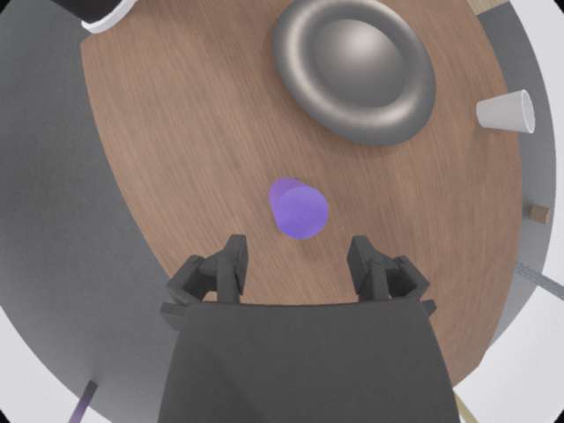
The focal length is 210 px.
Question: Relative to my fingertips, how far to the side is the cup? Measure in centimetres. A rough figure will do.
Answer: right: 32 cm

Question: Fingertips to point (201, 55), what's the distance? Measure in centimetres. A rough figure will do.
Answer: 22 cm

Question: How far off are the gripper fingertips from point (376, 25)? Measure in centimetres. A rough figure will do.
Answer: 29 cm

